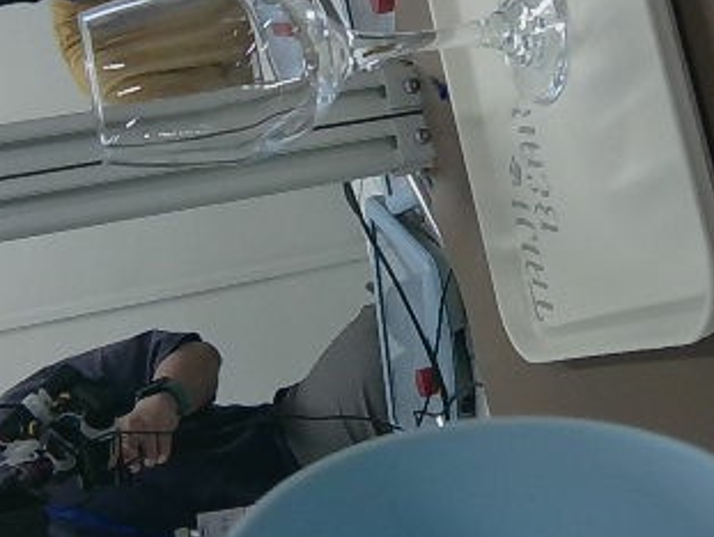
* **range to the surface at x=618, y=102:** 41.5 centimeters.
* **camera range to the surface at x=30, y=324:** 244.3 centimeters.
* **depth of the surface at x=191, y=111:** 43.2 centimeters.
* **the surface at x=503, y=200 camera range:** 55.8 centimeters.
